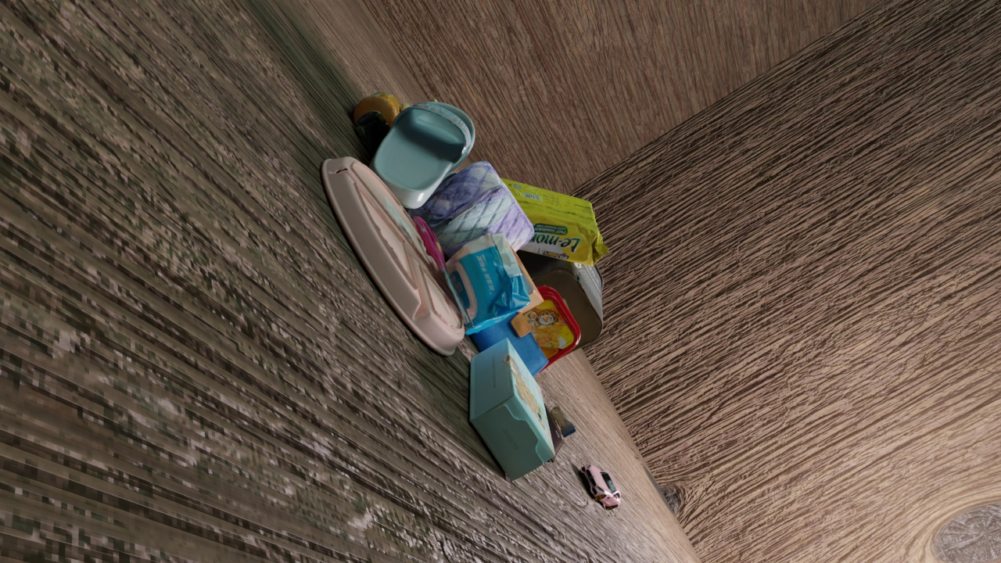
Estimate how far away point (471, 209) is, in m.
0.991
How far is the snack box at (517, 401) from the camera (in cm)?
73.0
